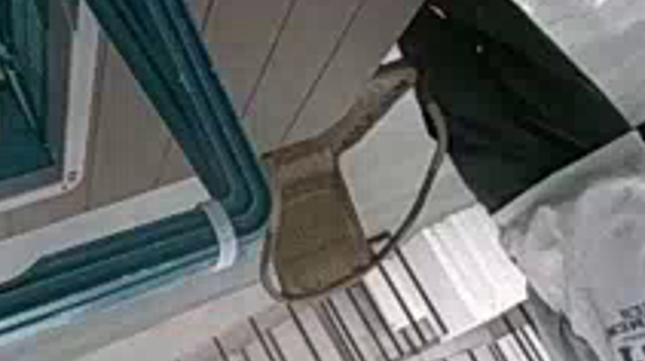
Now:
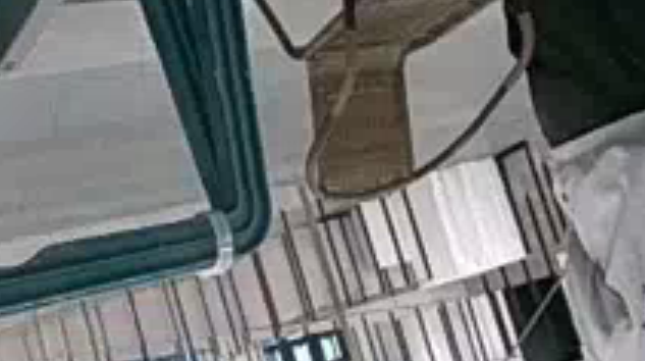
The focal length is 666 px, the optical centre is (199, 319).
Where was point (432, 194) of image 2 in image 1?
[429, 248]
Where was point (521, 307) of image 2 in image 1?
hidden
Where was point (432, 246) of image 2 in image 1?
[441, 299]
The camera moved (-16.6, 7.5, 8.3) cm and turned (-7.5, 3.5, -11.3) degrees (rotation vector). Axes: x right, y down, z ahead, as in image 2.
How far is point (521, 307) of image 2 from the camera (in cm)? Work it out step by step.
In image 1: hidden, so can't triangulate
Depth by eye ≈ 619.1 cm
